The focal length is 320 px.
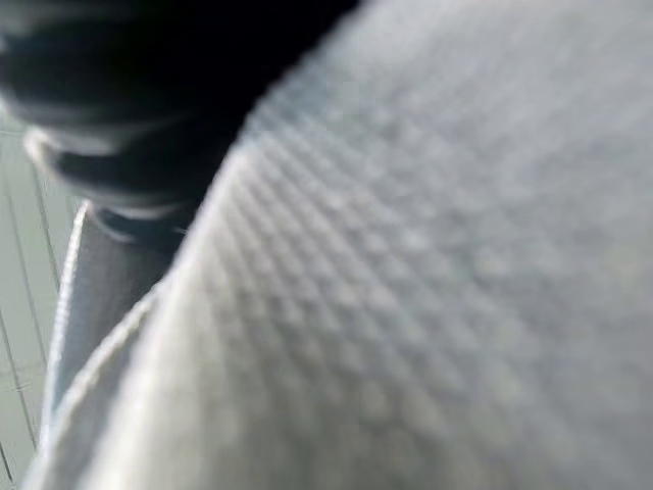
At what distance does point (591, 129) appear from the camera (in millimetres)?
35

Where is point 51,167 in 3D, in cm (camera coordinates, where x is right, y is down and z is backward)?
(-6.0, -2.1, -7.5)

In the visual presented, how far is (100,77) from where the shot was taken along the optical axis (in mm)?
61

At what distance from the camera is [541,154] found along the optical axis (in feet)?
0.121

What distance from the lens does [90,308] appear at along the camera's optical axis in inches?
3.27

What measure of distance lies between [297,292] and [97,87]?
0.058 meters

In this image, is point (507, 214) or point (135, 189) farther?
point (135, 189)

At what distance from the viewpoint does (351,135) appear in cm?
4.8

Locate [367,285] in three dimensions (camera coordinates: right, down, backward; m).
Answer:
(0.007, 0.003, -0.040)

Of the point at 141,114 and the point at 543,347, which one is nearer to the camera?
the point at 543,347

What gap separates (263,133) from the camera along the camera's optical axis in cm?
5.4

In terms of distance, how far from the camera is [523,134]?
39 mm

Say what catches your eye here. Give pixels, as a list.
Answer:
- weave [429, 265]

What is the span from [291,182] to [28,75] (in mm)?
58

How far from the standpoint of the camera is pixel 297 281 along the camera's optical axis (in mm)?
43

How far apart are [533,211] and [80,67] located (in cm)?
7.9
